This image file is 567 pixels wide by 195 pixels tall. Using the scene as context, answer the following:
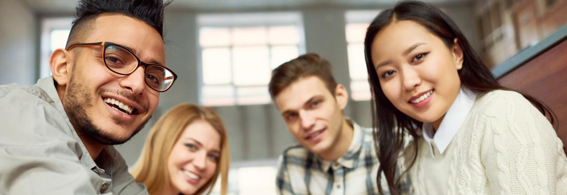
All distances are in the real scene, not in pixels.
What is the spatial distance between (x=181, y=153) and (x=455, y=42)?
1.47 m

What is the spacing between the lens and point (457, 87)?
138 cm

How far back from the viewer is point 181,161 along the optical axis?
2.38 m

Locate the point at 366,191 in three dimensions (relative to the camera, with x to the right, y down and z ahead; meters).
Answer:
(0.39, 0.45, 2.26)

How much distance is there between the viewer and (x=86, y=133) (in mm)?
1164

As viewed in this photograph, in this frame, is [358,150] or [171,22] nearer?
[358,150]

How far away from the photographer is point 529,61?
1.37 m

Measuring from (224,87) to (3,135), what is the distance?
681 centimetres

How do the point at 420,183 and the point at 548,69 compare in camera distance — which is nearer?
the point at 548,69

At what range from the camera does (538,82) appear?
1.34 metres

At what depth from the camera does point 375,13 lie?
7.98m

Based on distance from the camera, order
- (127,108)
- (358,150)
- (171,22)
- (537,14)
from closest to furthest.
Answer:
(127,108) < (358,150) < (537,14) < (171,22)

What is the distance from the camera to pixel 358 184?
229 centimetres

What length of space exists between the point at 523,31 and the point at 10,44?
7059 millimetres

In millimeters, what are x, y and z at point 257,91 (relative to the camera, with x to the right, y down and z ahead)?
(-426, -105, 7723)

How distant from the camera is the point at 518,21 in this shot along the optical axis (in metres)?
6.72

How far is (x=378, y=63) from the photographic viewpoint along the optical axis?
145cm

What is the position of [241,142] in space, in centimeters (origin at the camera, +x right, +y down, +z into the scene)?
(-64, 69, 720)

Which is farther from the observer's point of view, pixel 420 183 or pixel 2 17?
pixel 2 17

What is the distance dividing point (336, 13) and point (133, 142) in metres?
3.76

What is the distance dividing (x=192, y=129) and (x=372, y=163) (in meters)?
0.93

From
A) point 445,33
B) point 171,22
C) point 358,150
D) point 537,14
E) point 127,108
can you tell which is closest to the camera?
point 127,108

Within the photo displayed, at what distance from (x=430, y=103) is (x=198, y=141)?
4.54 ft
